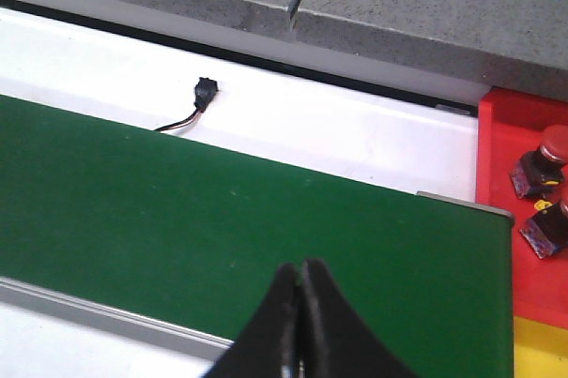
Compared with the red plastic tray at (556, 288), the jaws are further to the left in the image.
To line the red button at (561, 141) up with the gripper, the robot's other arm would have to move it in this image to the left.
the on-screen vertical direction for getting the red plastic tray at (556, 288) to the red button is up
